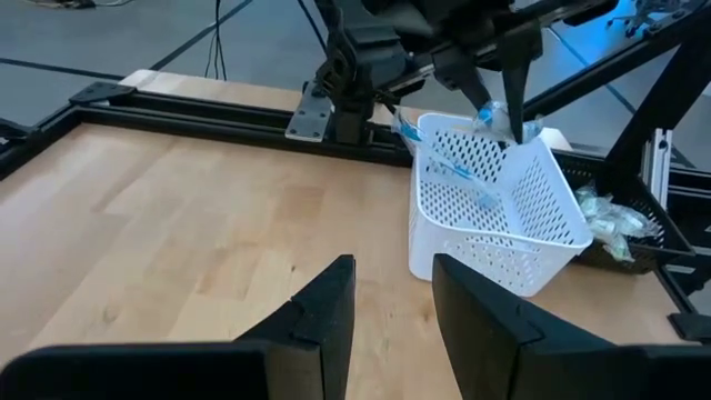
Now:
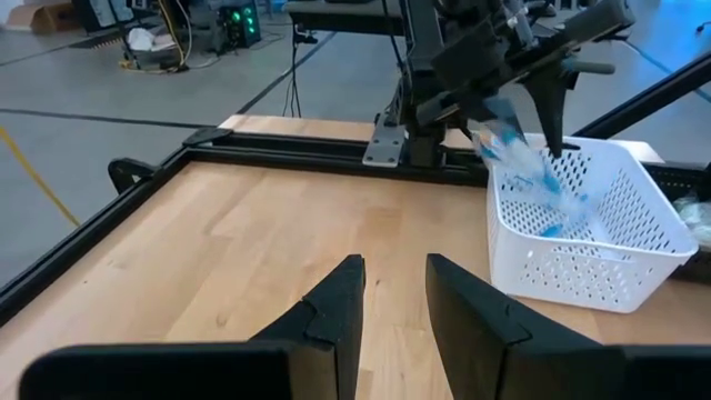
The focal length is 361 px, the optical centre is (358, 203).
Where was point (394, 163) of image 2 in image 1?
[319, 139]
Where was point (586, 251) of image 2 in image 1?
[495, 240]
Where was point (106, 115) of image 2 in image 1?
out of view
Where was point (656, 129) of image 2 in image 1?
[567, 114]
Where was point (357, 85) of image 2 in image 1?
[292, 45]
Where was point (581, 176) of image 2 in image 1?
[500, 161]
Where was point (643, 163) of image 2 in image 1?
[554, 152]
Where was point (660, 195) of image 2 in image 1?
[566, 185]
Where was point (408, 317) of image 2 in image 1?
hidden
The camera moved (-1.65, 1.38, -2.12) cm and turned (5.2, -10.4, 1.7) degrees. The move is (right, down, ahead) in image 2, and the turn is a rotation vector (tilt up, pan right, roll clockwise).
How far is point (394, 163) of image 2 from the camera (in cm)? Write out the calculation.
Same point in image 1: (319, 139)
Lens distortion: small
Corrected for the turn = (319, 139) rotated by (-5.2, 10.4, -1.7) degrees = (383, 173)
Disparity in x = 383 - 394 = -11 px
Pixels from centre = 383 - 358 = 25 px
Depth = (focal length * move right - pixels from centre * move ahead) / disparity = (361 * (-1.65) - 25 * (-2.12)) / (-11) = (-595.65 - (-53)) / (-11) = -542.65 / (-11) = 49.3 cm
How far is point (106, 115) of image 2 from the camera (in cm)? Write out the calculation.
Same point in image 1: out of view, so can't triangulate
Estimated depth: about 293.6 cm
